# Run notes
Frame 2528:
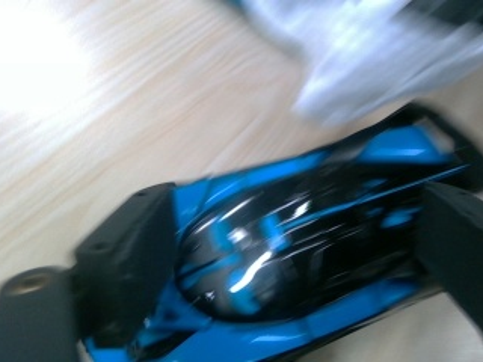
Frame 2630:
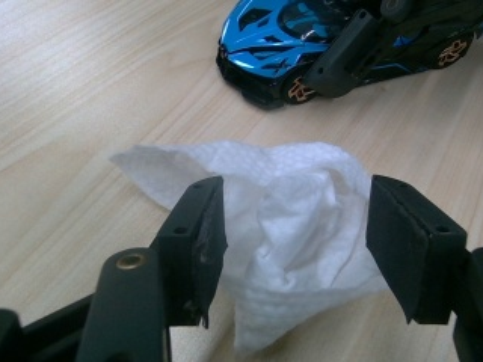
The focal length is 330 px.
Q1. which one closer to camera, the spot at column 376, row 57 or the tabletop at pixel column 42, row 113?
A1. spot at column 376, row 57

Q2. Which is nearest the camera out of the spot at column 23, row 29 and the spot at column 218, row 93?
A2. spot at column 218, row 93

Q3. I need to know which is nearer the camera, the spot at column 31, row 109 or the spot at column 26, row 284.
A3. spot at column 26, row 284

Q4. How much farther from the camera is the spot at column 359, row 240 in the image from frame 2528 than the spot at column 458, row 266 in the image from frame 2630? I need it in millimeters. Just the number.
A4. 32

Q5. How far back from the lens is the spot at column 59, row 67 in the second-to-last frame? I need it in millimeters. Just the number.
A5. 180

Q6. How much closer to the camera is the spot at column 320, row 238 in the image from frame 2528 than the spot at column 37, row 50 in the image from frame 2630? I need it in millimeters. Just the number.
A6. 94

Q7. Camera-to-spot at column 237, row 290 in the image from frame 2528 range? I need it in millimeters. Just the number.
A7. 94

